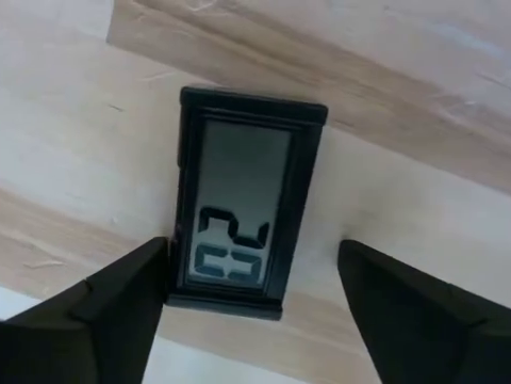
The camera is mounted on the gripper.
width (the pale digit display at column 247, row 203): 3.5 centimetres
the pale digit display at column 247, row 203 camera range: 9.6 centimetres
